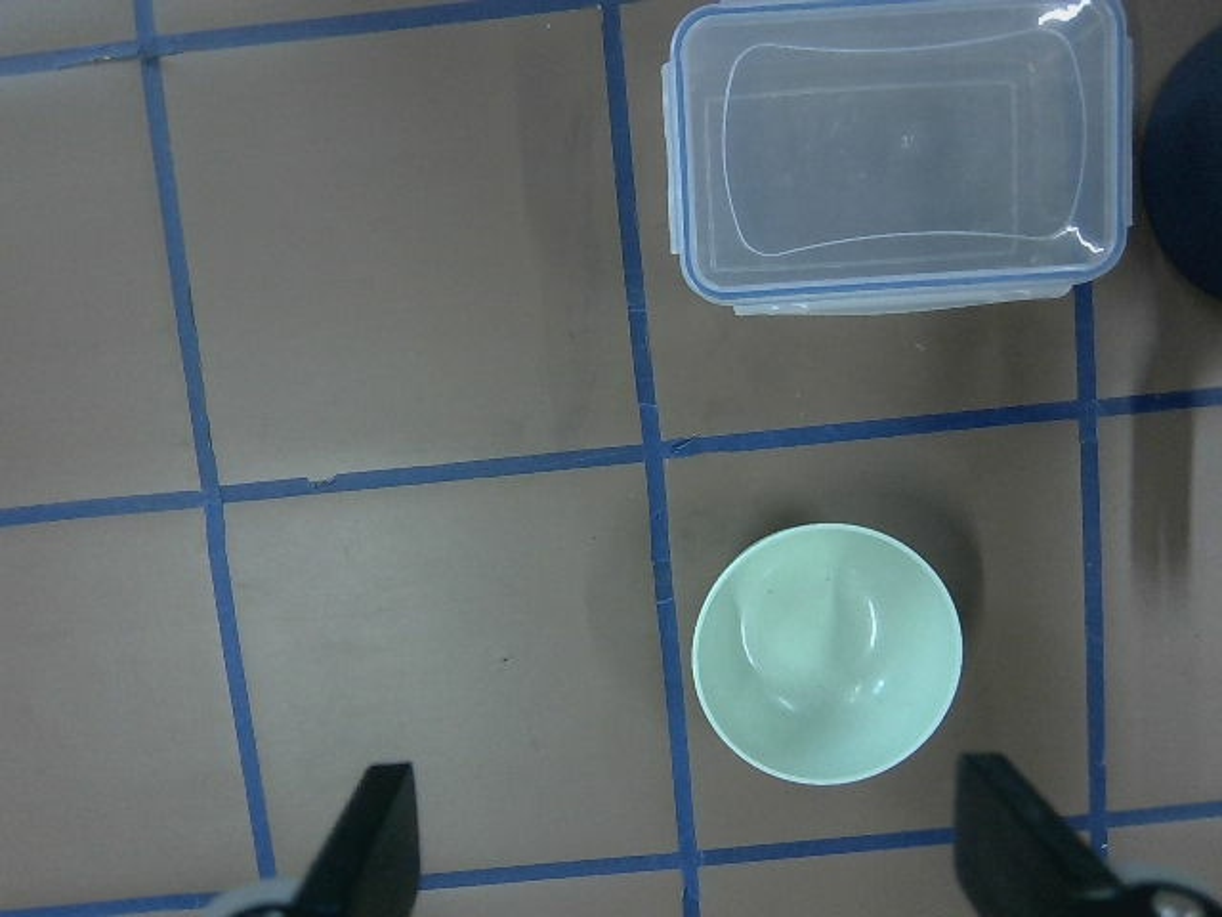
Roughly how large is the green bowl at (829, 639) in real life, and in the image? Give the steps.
True size ≈ 13.3 cm
Edge pixels: (694, 654), (961, 654)
Apparent size = 961 - 694 = 267 px
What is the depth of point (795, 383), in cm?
48.3
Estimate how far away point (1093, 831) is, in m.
0.512
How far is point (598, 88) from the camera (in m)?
0.467
